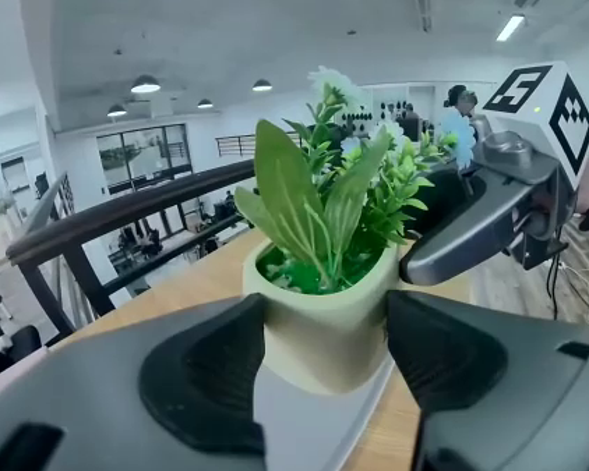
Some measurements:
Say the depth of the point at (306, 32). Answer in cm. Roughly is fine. Roughly 363 cm from the viewpoint.
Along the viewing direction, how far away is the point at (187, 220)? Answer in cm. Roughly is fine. Looks like 836 cm.
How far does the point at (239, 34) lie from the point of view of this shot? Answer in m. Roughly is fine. About 3.41 m from the camera.
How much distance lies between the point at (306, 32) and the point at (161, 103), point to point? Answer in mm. Looks like 4627 mm.
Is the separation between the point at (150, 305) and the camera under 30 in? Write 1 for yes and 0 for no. 1
